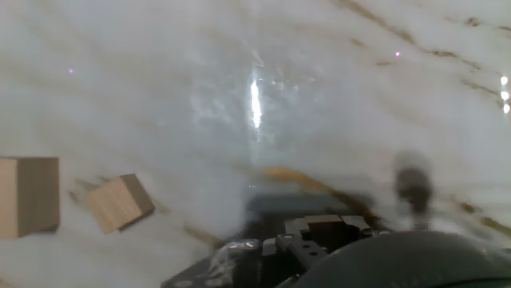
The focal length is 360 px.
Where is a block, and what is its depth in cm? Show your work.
Pixel: (29, 173)
Edge pixels: (29, 158), (29, 233)
Apparent size = 233 − 158 = 75 px
True size ≈ 5.1 cm
Distance = focal length × true size ÷ apparent size = 360 × 5.1 ÷ 75 = 24.5 cm
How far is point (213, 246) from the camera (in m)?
0.275
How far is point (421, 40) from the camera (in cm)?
27.9
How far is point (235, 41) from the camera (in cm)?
27.9
